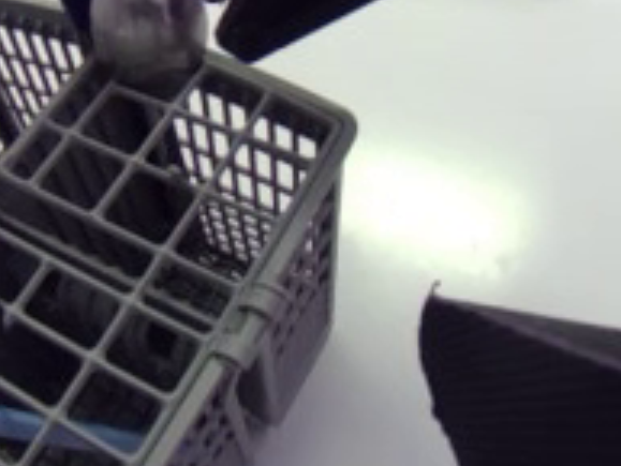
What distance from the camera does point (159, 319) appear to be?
0.481 ft

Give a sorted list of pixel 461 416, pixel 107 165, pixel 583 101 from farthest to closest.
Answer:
pixel 583 101, pixel 107 165, pixel 461 416

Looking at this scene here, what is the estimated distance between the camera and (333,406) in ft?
0.85

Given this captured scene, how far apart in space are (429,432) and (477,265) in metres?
0.07

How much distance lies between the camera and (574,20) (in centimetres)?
35.1

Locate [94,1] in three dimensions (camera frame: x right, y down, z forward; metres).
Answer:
(-0.051, -0.055, 0.163)

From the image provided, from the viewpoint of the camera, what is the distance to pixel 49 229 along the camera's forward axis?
0.17 meters

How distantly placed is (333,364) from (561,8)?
0.22m

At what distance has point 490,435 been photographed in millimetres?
92

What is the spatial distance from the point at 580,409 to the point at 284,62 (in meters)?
0.29

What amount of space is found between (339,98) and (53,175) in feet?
0.61

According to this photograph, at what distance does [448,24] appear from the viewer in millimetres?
350

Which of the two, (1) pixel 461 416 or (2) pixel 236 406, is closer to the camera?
(1) pixel 461 416

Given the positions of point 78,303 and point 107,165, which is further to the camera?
point 107,165

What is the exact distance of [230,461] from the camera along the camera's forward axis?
0.20 m

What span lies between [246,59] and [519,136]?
0.20 m

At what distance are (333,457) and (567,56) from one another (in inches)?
8.69

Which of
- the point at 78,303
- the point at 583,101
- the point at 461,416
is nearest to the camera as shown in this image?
the point at 461,416

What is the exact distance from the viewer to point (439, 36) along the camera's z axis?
34.5cm

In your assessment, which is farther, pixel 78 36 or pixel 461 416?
pixel 78 36

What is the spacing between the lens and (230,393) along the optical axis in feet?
0.55

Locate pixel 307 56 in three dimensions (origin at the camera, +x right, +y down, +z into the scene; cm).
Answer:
(-0.1, -8.4, 34.1)

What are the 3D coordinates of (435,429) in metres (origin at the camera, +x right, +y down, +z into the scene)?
(0.046, 0.071, 0.253)
